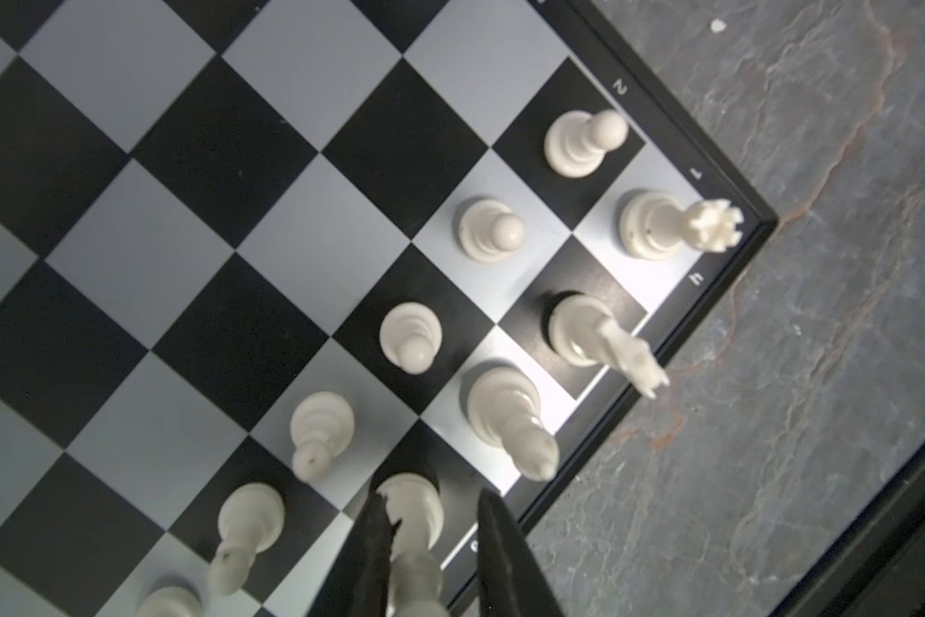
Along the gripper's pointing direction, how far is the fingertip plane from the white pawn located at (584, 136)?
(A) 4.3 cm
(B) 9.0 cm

(A)

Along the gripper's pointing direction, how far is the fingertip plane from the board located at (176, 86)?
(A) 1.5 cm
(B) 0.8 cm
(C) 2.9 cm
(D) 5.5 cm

(D)

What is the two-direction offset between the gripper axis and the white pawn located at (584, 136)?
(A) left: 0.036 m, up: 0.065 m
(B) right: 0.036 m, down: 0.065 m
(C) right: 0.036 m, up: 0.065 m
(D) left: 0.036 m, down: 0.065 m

(C)

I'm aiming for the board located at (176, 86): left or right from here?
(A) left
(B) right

(A)

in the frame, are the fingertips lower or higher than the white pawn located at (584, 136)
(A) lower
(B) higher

(A)

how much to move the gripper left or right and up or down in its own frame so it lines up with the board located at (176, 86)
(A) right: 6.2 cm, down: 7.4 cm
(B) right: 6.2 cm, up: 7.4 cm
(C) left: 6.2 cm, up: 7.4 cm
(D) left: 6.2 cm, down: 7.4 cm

(C)

